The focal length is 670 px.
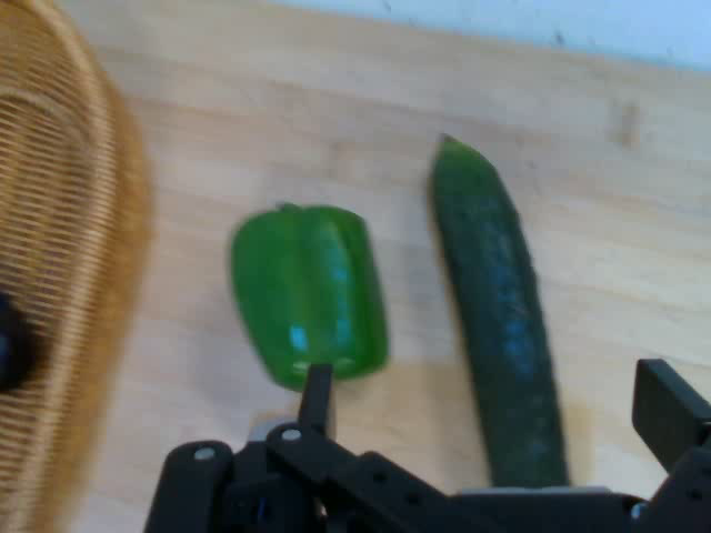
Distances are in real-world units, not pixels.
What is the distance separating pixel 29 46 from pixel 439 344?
0.907 ft

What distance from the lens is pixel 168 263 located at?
1.259ft

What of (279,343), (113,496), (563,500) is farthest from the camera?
(113,496)

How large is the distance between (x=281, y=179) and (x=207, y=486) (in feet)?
0.943

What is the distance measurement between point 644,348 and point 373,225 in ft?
0.491

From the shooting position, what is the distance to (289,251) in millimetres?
297

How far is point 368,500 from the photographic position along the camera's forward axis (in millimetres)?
103

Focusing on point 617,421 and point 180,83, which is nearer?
point 617,421

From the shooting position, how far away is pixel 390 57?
1.272 feet

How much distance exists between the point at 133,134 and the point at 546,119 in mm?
230

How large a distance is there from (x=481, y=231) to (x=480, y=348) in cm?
5.3

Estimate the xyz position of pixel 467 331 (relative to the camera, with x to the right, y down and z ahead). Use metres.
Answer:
(0.050, 0.030, 0.306)

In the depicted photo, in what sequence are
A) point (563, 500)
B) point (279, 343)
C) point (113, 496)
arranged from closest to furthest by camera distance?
point (563, 500) < point (279, 343) < point (113, 496)

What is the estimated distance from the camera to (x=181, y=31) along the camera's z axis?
41.4 cm

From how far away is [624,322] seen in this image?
1.099ft

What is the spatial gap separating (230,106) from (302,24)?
0.065 metres

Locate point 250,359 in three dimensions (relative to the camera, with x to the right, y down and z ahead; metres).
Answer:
(-0.057, 0.051, 0.365)

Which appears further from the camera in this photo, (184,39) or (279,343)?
(184,39)

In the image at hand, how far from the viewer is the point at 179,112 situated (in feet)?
1.322

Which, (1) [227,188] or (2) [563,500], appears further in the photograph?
(1) [227,188]

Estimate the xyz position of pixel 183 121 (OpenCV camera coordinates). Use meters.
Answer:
(-0.102, -0.086, 0.401)

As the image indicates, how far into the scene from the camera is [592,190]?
35.0 centimetres

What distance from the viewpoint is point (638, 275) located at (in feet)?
1.104
